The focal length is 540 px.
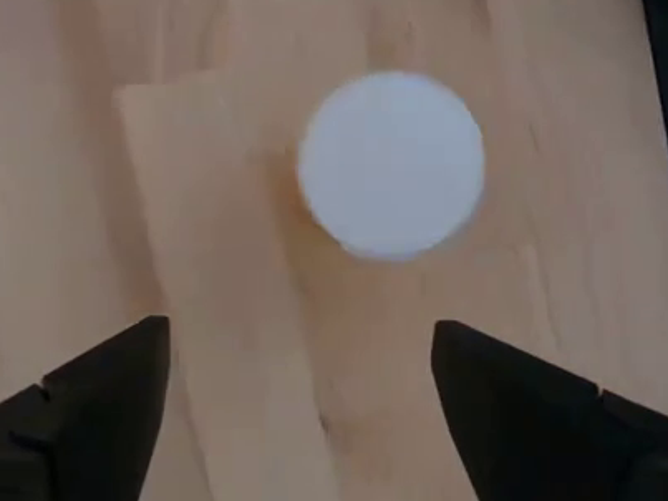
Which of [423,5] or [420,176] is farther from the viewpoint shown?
[423,5]

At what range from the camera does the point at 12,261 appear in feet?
0.588

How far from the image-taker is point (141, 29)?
0.184 metres

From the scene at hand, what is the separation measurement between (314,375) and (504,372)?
4.91 inches

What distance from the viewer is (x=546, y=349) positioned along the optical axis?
0.717ft

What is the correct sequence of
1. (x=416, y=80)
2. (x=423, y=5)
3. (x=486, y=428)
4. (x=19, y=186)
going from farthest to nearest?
(x=423, y=5) > (x=19, y=186) > (x=416, y=80) > (x=486, y=428)

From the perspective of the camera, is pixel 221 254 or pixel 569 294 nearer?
pixel 221 254

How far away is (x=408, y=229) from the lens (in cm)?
13.7

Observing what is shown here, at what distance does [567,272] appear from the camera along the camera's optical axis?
0.218 m

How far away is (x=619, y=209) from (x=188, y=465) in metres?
0.191

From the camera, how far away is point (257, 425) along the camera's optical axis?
19.9 cm

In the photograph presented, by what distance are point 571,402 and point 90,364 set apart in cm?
6.8

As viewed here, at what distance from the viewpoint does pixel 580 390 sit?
0.079 m

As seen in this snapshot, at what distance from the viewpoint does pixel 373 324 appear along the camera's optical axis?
205 millimetres

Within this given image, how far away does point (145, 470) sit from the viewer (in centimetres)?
8.8

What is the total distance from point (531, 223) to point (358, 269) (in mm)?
68

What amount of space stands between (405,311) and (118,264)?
0.108 m

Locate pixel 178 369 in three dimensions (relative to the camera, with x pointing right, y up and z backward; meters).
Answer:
(-0.058, -0.044, -0.192)

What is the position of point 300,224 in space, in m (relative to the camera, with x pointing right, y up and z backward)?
(-0.013, 0.009, -0.198)

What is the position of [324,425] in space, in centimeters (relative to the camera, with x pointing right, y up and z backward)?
(-0.4, -6.6, -20.3)

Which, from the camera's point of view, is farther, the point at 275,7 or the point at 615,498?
the point at 275,7

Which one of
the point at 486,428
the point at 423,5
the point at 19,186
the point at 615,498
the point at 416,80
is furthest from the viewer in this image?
the point at 423,5

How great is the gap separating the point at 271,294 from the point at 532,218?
0.103 meters
